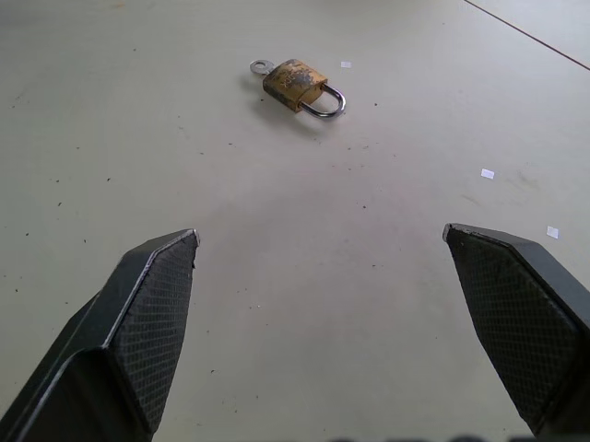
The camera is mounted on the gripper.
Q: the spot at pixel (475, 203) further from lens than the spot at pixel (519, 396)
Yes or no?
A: yes
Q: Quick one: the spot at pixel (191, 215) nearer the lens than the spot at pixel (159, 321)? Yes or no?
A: no
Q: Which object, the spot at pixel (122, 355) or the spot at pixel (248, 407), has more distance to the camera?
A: the spot at pixel (248, 407)
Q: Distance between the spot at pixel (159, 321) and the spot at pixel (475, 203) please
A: 5.1 inches
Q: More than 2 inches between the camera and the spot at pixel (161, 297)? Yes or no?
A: yes
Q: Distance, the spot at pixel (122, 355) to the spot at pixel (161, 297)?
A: 0.7 inches
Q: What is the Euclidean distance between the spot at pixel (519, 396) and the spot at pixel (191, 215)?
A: 4.7 inches
